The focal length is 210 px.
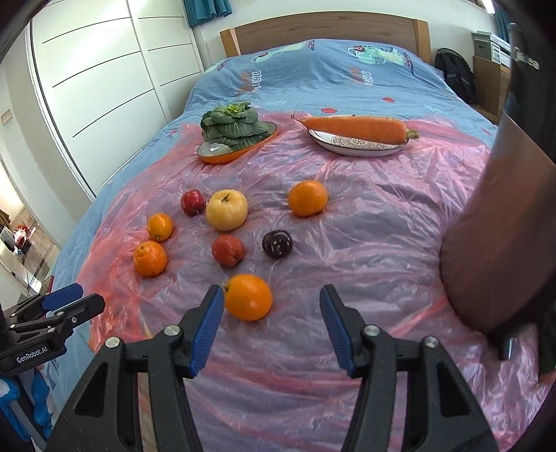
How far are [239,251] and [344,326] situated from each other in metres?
0.15

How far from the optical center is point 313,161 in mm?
306

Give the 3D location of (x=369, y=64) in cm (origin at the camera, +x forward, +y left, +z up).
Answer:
(72.5, -48.3, 83.5)

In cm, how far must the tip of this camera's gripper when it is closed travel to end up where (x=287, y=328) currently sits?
5.4

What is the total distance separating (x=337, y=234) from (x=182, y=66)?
5.672ft

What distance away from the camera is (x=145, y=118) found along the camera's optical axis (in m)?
0.96

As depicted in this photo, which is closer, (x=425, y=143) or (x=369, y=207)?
(x=369, y=207)

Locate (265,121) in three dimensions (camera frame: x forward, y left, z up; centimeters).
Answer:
(43.5, 1.5, 25.1)

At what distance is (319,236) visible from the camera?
213 millimetres

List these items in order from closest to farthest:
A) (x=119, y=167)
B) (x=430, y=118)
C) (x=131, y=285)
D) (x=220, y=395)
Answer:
(x=220, y=395)
(x=131, y=285)
(x=430, y=118)
(x=119, y=167)

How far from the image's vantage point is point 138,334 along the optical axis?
0.17 m

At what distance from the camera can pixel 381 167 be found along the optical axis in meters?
0.26

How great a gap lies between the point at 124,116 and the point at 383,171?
1.22 m

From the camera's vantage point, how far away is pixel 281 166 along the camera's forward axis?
0.31m

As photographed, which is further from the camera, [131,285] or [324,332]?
[131,285]

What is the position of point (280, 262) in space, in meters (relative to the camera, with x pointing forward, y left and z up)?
(0.204, -0.009, -0.028)

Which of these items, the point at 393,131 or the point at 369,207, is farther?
the point at 393,131

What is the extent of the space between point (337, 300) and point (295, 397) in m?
0.09

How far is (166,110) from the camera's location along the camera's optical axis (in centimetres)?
109.7

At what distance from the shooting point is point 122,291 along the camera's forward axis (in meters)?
0.21

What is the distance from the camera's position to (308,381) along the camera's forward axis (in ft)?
0.42

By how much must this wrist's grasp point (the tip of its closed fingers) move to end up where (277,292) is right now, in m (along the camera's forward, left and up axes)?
(0.057, -0.004, -0.016)

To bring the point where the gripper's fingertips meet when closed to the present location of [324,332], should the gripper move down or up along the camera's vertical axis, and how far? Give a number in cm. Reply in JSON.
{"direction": "down", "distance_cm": 4.1}

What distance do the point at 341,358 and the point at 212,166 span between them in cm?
36.7

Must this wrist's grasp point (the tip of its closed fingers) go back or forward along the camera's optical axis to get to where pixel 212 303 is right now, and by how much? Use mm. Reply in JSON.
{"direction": "back", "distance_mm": 31}

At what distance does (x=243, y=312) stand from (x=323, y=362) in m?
0.07

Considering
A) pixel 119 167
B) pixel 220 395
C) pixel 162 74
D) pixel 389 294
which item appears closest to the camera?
pixel 220 395
